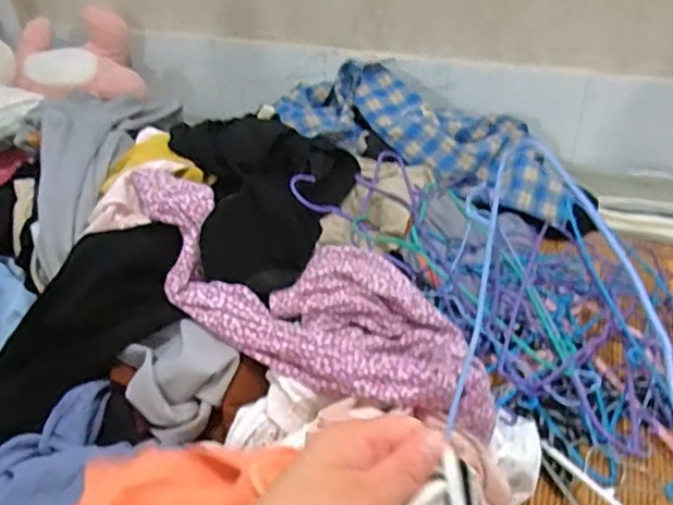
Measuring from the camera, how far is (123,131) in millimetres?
974

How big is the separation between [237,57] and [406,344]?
1135mm

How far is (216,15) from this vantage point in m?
1.60

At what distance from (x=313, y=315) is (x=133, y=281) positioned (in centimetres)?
20.2

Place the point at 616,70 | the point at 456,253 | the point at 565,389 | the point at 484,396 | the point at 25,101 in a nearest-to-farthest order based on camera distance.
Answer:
the point at 484,396
the point at 565,389
the point at 456,253
the point at 25,101
the point at 616,70

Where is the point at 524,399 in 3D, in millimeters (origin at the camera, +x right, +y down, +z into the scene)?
(231, 182, 745)

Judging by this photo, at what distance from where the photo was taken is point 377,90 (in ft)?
4.32

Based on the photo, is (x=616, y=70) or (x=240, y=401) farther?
(x=616, y=70)

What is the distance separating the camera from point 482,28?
1.36 metres

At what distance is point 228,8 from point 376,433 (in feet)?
4.87

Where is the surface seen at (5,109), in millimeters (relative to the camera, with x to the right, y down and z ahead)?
(-591, -256, 1104)

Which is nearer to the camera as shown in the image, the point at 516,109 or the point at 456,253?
the point at 456,253

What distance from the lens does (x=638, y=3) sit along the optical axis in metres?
1.25

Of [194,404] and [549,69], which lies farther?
[549,69]

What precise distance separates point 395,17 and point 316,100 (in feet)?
0.89

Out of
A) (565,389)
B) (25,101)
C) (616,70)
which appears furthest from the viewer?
(616,70)

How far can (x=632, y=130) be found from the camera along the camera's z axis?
1.36 m

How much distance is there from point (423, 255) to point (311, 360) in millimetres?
334

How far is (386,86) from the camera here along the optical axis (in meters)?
1.32

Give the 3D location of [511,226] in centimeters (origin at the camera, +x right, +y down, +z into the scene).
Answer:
(28.6, -4.2, 99.7)

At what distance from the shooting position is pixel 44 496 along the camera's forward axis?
1.843 feet

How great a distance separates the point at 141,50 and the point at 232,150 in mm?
973

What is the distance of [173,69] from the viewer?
164.9 cm
